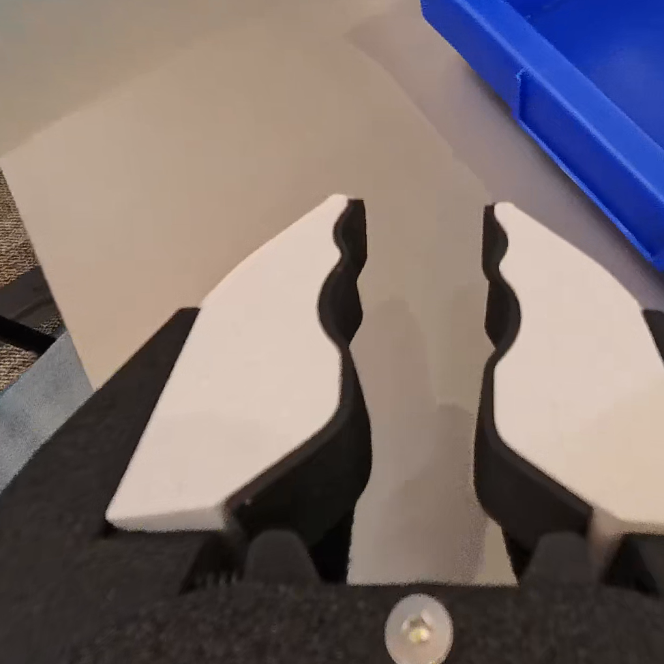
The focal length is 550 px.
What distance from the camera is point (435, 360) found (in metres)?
0.196

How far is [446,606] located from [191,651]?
2.3 cm

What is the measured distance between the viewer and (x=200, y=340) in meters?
0.091

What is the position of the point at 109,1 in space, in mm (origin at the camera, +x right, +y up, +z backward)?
(-110, 169, -281)

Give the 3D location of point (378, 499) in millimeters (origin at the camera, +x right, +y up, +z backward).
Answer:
(17, -53, -189)

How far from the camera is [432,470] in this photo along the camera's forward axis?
0.187 meters

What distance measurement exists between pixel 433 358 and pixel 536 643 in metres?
0.149

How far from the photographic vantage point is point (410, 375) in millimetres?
197

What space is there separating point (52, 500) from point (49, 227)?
203 mm

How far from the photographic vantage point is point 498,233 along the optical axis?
10.8 cm

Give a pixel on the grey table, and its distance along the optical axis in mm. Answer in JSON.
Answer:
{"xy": [196, 22], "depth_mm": 266}

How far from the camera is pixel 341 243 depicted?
4.31 inches

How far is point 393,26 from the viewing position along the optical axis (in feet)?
0.792

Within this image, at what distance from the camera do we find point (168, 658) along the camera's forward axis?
5.5 cm
